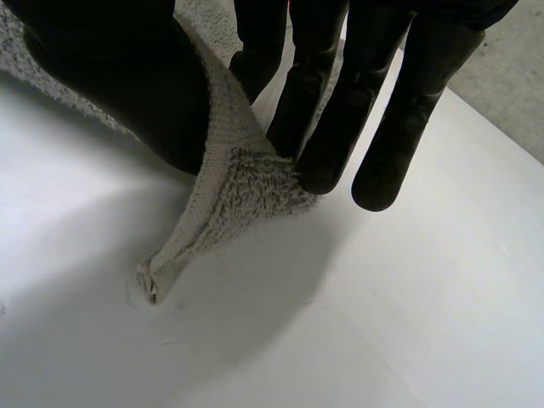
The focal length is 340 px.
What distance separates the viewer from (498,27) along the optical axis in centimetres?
50.2

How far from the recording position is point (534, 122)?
1.684 feet

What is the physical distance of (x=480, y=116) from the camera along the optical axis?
533 mm

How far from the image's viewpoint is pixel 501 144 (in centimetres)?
49.4

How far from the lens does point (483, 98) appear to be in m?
0.543

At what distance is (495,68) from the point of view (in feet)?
1.706

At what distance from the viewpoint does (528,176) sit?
451mm

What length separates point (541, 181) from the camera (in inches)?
18.18

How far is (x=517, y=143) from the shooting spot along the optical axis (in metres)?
0.533
